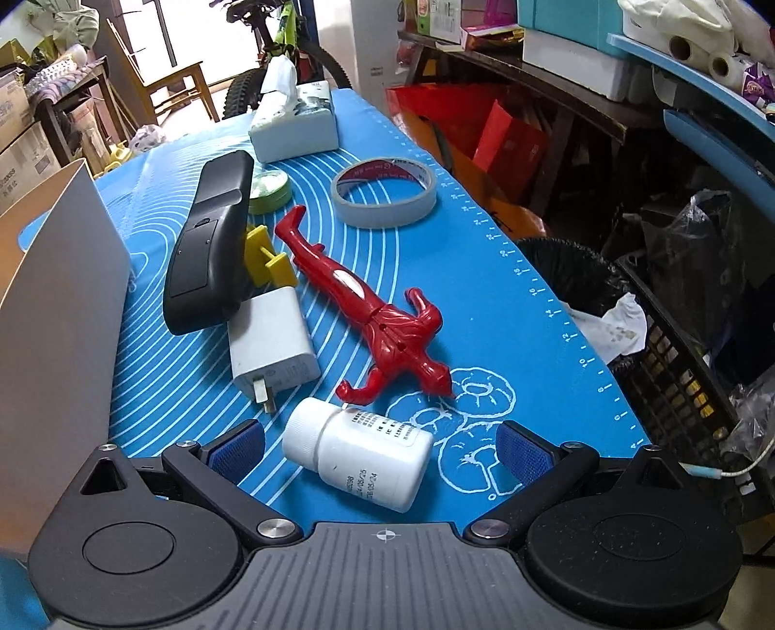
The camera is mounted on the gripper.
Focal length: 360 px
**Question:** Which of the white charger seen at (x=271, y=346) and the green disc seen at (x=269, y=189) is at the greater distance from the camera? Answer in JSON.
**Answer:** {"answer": "green disc"}

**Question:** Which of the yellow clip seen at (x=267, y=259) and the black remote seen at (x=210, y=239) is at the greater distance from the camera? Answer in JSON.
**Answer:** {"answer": "yellow clip"}

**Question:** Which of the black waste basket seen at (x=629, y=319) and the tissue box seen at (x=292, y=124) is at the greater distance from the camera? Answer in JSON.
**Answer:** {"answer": "black waste basket"}

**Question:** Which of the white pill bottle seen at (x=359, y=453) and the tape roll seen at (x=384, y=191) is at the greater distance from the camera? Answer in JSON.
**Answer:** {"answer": "tape roll"}

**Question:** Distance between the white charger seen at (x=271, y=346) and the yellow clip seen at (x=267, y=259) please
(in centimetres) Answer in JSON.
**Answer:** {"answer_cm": 7}

